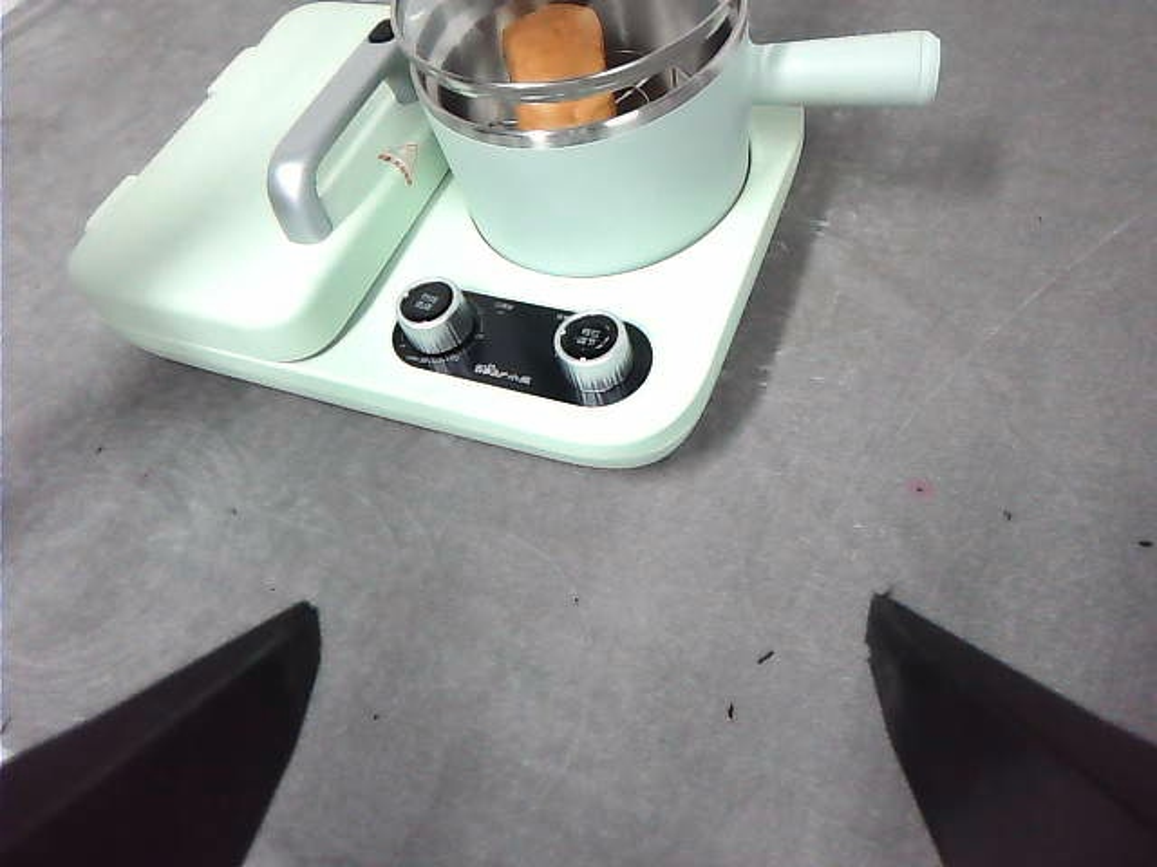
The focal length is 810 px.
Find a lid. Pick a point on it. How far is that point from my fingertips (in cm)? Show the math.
Where the fingertips would meet: pixel (599, 626), depth ≈ 12.3 cm
Lid: pixel (187, 257), depth ≈ 42.3 cm
Ahead = object depth − fingertip depth = 42.3 − 12.3 = 30.0 cm
Right of the fingertips ≈ -21.0 cm
Down from the fingertips ≈ -11.9 cm
Total distance = √(ahead² + right² + down²) = √(30.0² + (-21.0)² + (-11.9)²) = 38.5 cm
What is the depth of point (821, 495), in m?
0.381
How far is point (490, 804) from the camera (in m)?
0.335
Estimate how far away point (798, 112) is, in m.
0.442
